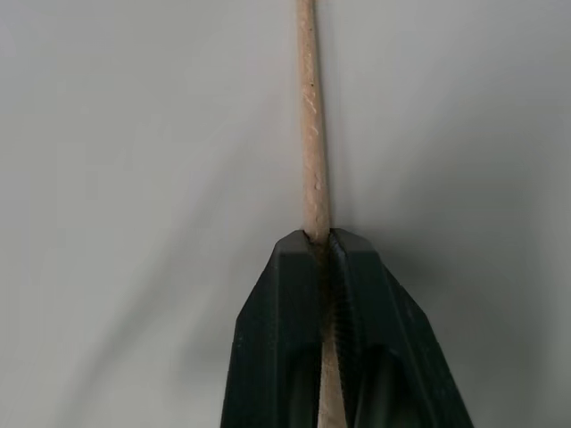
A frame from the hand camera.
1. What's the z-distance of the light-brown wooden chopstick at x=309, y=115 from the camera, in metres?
Estimated at 0.102 metres.
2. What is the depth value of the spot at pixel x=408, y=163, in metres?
0.103 metres.
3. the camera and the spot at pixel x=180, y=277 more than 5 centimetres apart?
yes
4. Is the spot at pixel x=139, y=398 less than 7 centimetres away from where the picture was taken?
no
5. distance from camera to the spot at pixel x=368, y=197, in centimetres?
That's 10.1 centimetres.
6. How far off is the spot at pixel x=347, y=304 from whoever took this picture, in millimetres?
Depth: 68 millimetres.
